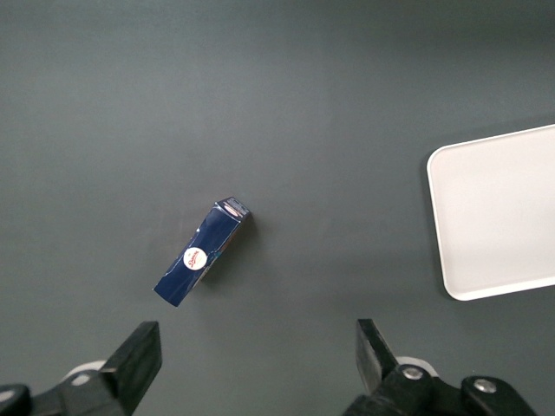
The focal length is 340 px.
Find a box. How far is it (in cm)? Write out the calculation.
Pixel: (211, 238)
Edge pixels: (189, 241), (214, 259)
Span in the image = sqrt((214 - 189)^2 + (259 - 241)^2) = 31 px
Real span: about 4.4 cm
Distance = focal length * real span / span in the image = 340 * 4.4 / 31 = 48.3 cm
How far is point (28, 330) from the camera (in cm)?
61.0
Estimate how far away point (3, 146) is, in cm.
57.1
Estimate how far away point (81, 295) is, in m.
0.60
